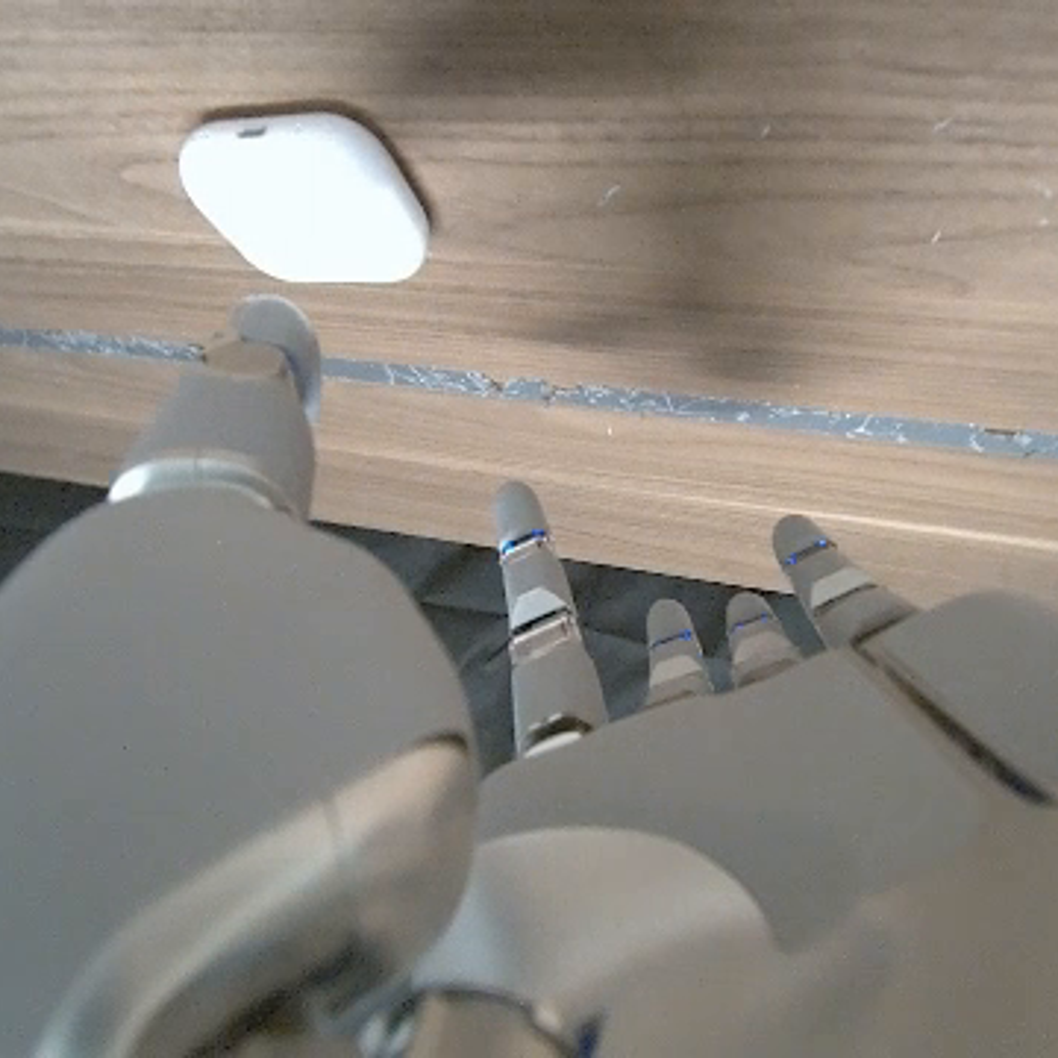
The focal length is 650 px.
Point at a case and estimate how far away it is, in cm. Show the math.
Pixel: (301, 201)
Edges: (304, 110), (304, 283)
Size in the image = 283 - 110 = 173 px
True size ≈ 4.9 cm
Distance = focal length · true size / size in the image = 650 · 4.9 / 173 = 18.4 cm
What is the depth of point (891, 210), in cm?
15.6
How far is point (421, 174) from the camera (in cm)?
17.4
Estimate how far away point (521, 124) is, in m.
0.154
